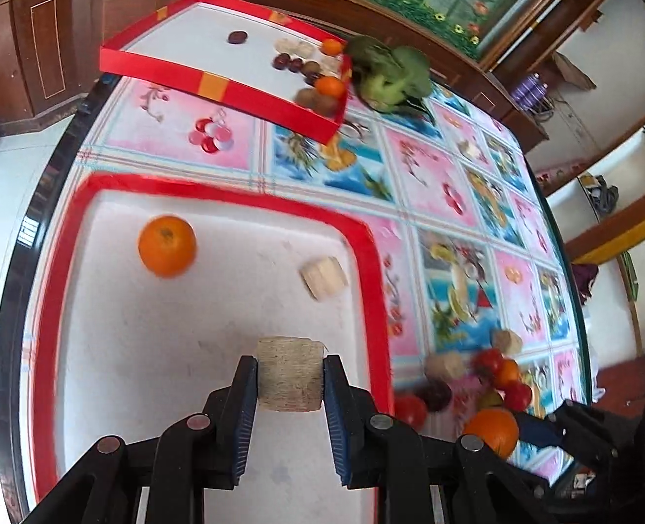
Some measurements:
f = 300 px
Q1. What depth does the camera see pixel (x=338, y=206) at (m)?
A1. approximately 0.264m

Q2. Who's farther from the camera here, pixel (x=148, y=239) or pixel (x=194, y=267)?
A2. pixel (x=194, y=267)

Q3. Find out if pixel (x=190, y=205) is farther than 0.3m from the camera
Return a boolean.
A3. false

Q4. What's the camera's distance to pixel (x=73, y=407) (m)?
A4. approximately 0.111m

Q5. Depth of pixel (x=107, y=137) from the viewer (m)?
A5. approximately 0.184m

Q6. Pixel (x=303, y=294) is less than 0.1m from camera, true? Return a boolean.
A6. false

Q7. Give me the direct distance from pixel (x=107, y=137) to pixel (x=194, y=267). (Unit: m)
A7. approximately 0.139m

